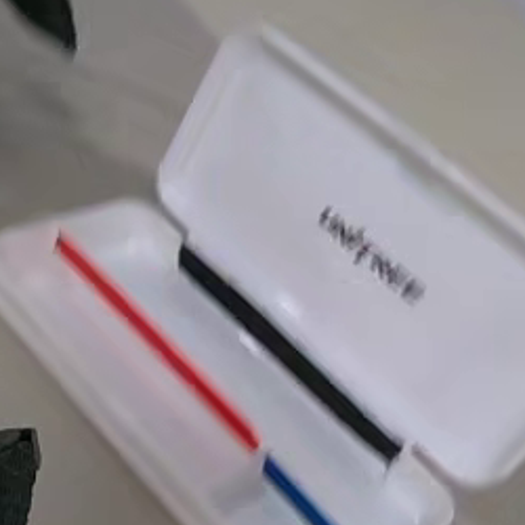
If the right half of the photo were blacked out, could you still see the case @ [456, 326]? no
Pulling the case @ [456, 326] to centre it in the picture: is the trailing edge its right or left side? right
